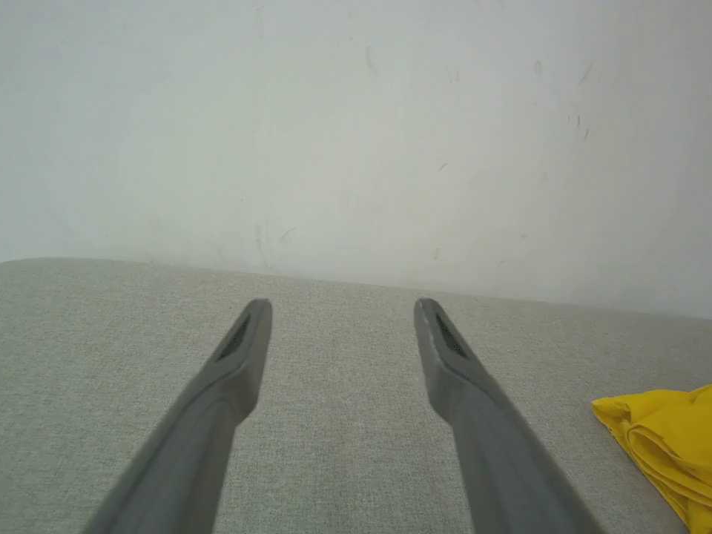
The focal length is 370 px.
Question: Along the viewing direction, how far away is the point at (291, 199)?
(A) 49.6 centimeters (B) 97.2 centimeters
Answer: (A) 49.6 centimeters

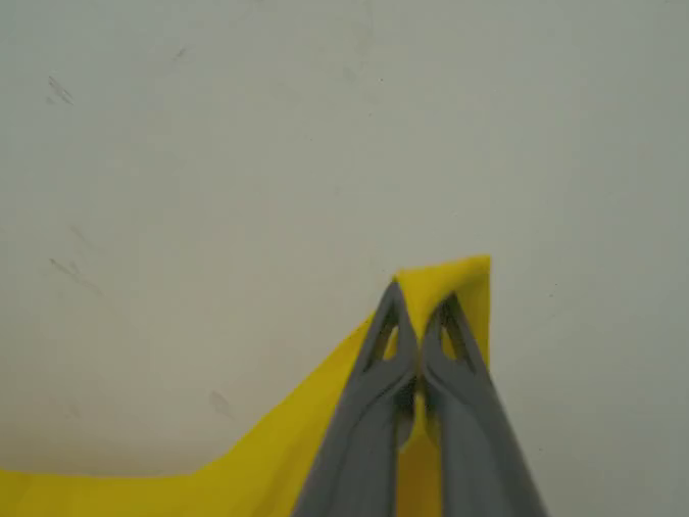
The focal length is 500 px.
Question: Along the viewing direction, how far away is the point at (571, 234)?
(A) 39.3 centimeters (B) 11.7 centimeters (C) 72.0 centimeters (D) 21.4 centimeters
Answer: (D) 21.4 centimeters

